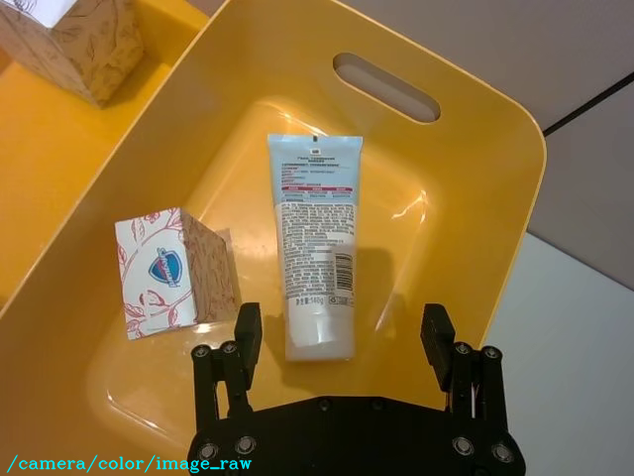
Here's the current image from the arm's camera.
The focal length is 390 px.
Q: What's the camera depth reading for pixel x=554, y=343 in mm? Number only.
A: 326
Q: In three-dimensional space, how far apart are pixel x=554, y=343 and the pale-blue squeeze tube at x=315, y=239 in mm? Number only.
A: 230
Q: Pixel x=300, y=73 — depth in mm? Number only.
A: 283
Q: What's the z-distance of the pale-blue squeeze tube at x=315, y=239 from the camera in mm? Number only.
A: 258
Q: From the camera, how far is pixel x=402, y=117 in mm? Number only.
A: 279
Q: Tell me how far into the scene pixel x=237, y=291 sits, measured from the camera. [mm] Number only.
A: 296
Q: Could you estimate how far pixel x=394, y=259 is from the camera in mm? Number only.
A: 319
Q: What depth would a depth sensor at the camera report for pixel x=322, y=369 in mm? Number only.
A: 300
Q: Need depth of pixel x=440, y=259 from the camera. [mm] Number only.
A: 290
